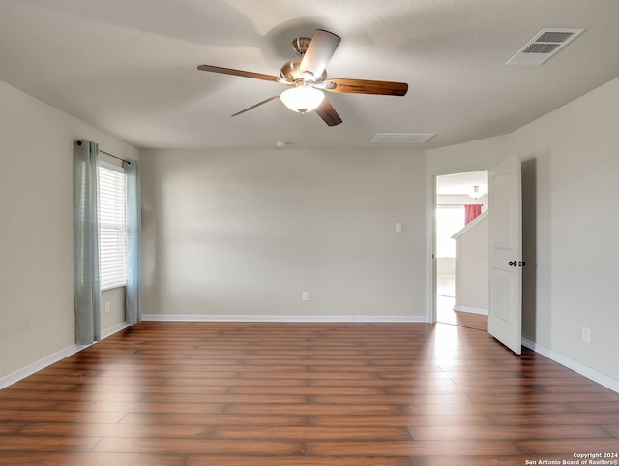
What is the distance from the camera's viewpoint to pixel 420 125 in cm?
362

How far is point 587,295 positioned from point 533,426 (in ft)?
4.67

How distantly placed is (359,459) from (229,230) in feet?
11.4

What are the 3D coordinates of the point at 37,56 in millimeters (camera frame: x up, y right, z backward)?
(1171, -1812, -2246)

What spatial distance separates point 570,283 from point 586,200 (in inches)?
30.1

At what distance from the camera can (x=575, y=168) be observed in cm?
302

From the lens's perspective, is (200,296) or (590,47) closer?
(590,47)

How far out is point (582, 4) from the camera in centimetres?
172

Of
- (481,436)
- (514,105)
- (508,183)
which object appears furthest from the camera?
(508,183)

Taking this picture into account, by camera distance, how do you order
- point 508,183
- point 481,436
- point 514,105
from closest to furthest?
1. point 481,436
2. point 514,105
3. point 508,183

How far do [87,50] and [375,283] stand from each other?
3.95 metres

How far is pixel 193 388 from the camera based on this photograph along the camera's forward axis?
8.69 feet

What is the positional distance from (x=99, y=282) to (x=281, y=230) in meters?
2.26

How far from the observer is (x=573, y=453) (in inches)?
73.5

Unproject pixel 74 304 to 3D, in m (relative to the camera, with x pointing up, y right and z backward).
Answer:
(-0.73, -2.38, -3.43)

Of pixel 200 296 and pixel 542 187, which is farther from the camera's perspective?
pixel 200 296

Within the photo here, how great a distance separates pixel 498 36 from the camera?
1996mm

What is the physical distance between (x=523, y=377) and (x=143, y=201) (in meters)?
4.85

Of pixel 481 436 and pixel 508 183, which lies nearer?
pixel 481 436

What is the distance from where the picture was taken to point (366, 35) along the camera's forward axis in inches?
78.2

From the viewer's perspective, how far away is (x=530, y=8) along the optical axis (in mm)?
1752

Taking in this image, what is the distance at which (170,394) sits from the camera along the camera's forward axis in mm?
2541

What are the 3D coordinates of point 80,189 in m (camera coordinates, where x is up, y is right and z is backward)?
(0.44, -2.32, -3.42)
